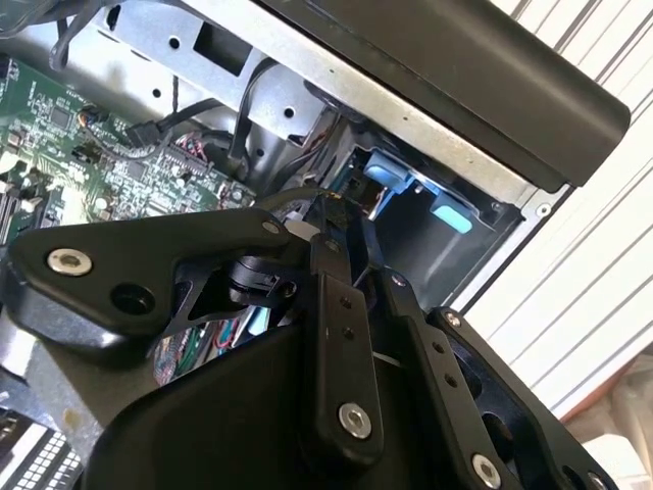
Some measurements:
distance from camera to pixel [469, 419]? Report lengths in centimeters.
Relative to the camera, pixel [469, 419] sits at a depth of 7.4 centimeters.
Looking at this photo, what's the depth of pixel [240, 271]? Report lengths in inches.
From where the picture was taken, pixel [240, 271] is about 4.1 inches away.
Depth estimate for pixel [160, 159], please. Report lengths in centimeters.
The depth of pixel [160, 159] is 29.0 centimeters.
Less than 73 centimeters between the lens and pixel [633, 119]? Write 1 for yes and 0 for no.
1
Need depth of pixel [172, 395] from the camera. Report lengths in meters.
Looking through the camera, pixel [172, 395] is about 0.062 meters away.
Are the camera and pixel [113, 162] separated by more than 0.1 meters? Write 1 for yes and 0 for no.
1
